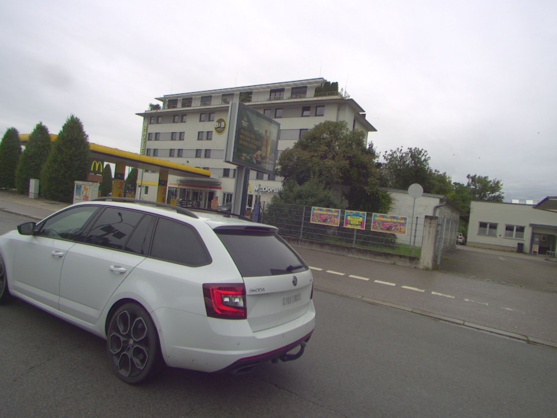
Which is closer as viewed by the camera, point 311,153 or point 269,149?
point 311,153

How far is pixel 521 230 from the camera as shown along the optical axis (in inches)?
1518

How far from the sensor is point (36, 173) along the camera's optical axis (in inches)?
1079

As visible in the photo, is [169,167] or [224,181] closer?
[169,167]

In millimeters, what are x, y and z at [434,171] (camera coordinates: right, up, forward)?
(19917, 4587, 44177)

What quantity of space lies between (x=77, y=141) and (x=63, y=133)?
3.71 feet

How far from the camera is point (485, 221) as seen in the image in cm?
4022

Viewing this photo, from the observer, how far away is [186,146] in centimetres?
5570

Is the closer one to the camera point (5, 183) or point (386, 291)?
point (386, 291)

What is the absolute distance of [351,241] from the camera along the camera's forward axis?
1409cm

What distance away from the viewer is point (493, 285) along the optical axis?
992 centimetres

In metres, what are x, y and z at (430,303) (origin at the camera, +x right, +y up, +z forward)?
(3.35, -2.00, 7.59)

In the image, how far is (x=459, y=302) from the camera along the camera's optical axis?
789 cm

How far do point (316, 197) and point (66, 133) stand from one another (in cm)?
2080

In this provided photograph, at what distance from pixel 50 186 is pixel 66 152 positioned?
8.62ft

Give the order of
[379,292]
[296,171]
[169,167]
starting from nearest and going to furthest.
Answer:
[379,292] → [296,171] → [169,167]

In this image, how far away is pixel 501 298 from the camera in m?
8.55

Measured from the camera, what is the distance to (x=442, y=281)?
9836 millimetres

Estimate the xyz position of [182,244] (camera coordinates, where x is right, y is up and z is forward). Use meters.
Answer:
(-0.79, -0.28, 2.83)

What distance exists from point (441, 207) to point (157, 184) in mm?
50801

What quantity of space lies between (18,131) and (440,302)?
37074 millimetres

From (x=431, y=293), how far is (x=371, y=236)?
5.19 m

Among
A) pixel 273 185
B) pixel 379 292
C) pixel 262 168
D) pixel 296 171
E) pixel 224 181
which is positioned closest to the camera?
pixel 379 292
